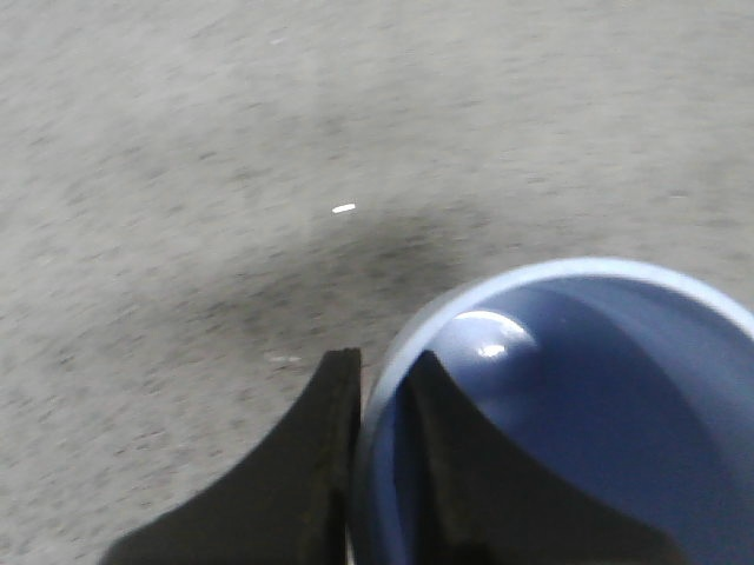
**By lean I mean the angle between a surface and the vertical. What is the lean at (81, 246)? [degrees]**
Around 90 deg

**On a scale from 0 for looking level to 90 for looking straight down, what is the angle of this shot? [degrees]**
Around 82 deg

